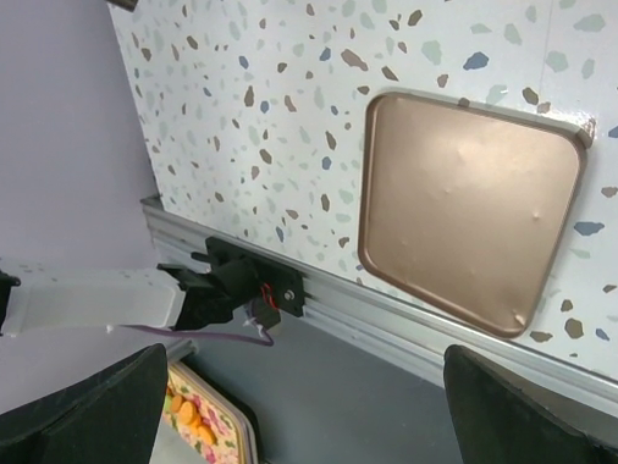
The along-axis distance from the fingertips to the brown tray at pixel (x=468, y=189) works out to 0.24 meters.
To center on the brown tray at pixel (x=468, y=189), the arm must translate right.
